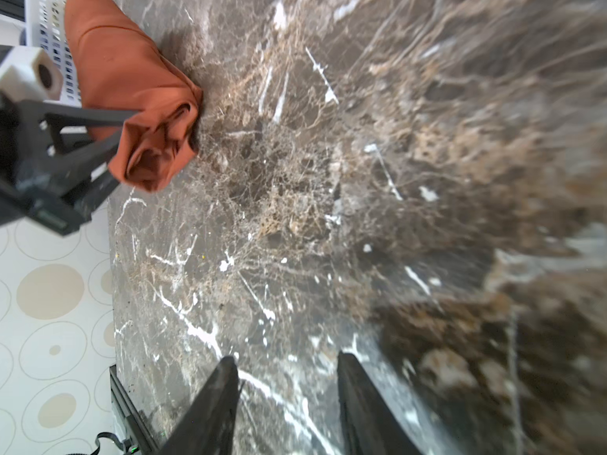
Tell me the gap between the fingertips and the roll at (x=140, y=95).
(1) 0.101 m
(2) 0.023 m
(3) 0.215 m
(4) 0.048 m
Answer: 3
